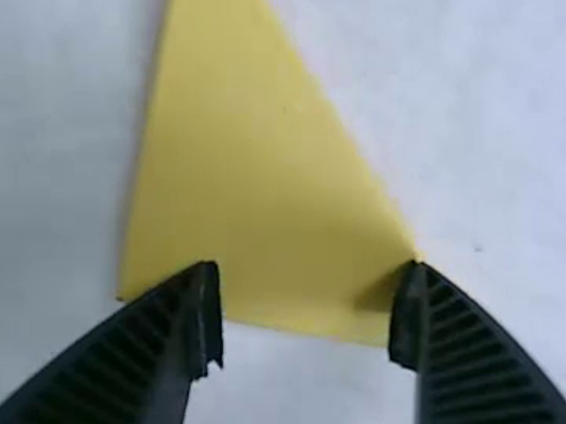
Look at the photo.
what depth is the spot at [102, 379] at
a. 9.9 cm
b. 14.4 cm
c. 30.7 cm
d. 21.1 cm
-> a
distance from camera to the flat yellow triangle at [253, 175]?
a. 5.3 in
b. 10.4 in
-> a
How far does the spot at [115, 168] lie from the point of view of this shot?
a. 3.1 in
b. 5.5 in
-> b
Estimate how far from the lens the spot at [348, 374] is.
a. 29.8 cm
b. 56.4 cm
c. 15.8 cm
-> c
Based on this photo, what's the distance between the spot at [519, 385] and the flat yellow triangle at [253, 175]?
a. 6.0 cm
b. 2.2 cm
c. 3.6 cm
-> a
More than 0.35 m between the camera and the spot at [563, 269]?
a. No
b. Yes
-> a
